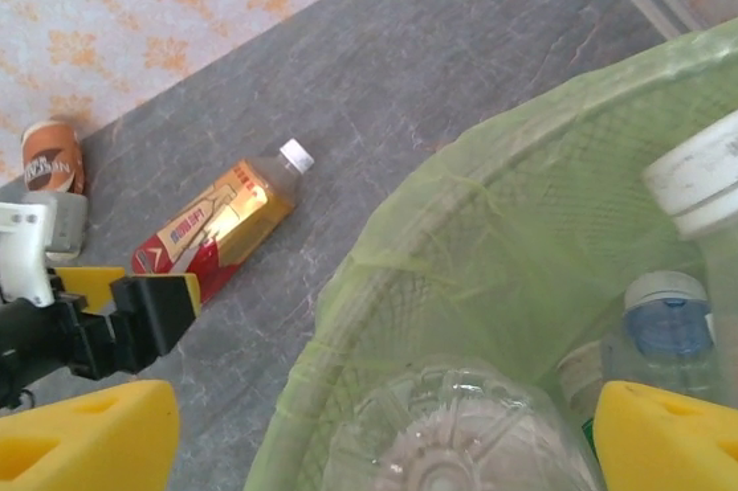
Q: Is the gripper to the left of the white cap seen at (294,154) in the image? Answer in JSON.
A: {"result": false}
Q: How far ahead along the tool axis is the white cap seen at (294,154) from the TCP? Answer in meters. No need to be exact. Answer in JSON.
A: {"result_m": 0.37}
